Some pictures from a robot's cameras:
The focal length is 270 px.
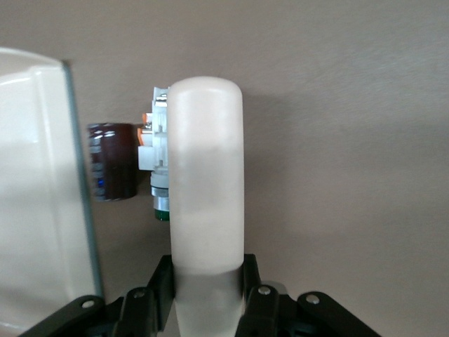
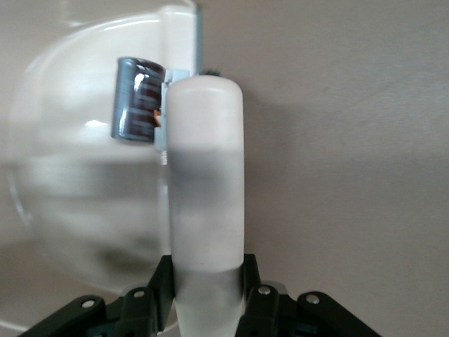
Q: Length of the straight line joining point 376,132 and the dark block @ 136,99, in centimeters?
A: 15.8
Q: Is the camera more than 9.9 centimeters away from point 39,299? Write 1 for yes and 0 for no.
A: 1
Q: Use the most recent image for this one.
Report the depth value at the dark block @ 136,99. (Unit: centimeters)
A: 17.6
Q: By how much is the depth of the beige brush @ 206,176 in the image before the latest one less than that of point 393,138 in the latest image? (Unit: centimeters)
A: 4.5
